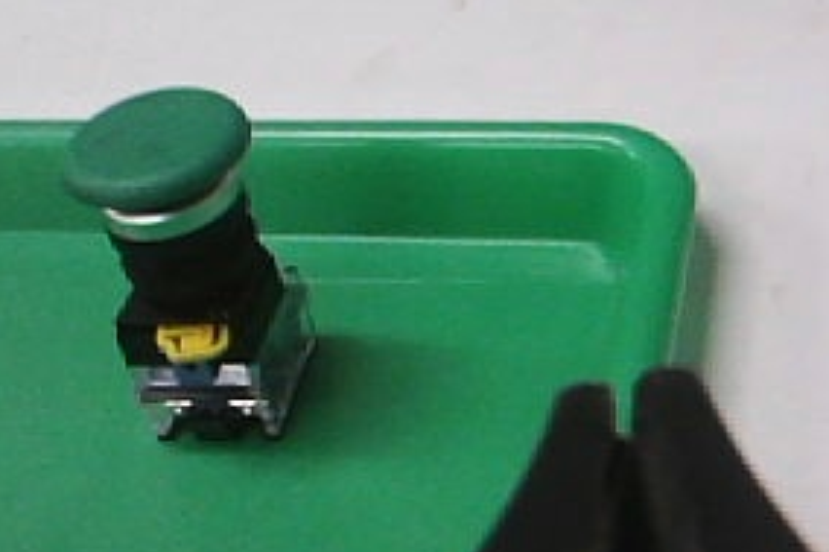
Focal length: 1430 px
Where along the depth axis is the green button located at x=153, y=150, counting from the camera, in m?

0.296 m.

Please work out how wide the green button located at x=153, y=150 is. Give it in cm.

3.6 cm.

